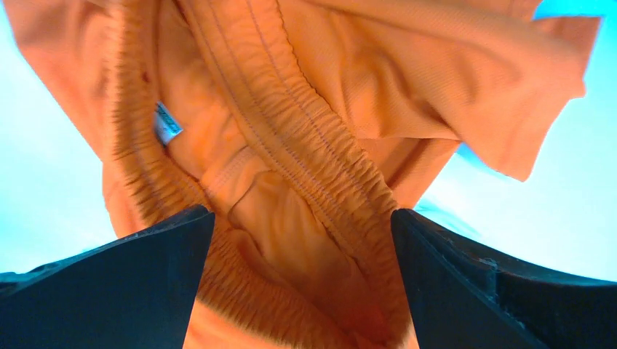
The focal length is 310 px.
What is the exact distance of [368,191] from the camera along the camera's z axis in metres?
0.176

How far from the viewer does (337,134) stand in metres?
0.176

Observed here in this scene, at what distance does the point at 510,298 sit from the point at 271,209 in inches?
5.82

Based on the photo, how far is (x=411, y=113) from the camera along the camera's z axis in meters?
0.197

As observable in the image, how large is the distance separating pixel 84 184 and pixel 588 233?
38.5cm

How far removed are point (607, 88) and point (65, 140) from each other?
38.4cm

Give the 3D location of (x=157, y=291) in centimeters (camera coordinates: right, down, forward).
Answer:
(-4.5, 3.6, 9.4)

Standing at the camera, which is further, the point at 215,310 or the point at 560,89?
the point at 560,89

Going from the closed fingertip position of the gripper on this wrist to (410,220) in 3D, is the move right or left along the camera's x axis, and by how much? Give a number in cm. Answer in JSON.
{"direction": "right", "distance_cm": 4.4}

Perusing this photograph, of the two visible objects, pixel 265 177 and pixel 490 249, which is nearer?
pixel 490 249

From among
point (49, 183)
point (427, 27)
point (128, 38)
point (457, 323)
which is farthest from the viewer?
point (49, 183)

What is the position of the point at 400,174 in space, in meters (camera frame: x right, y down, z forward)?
(0.064, 0.001, 0.213)

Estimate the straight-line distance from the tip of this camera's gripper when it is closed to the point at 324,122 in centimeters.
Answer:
5.6

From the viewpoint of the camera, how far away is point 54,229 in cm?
20.8

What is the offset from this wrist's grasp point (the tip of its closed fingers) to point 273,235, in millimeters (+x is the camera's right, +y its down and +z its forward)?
(-18, 21, 48)

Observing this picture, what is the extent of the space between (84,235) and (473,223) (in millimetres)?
283

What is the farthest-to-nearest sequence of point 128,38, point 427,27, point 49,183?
point 49,183, point 427,27, point 128,38

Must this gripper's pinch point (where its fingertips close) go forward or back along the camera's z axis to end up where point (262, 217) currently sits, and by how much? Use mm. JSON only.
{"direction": "forward", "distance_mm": 46}

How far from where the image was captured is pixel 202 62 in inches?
6.97

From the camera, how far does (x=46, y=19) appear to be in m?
0.163

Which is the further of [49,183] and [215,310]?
[49,183]

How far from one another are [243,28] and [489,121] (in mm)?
161

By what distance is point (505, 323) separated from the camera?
0.213ft

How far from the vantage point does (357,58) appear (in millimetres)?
197

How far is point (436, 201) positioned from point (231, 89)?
16.6 centimetres

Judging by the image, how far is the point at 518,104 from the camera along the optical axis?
0.634 feet

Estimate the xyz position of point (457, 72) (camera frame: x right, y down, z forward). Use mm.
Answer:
(91, -61, 188)
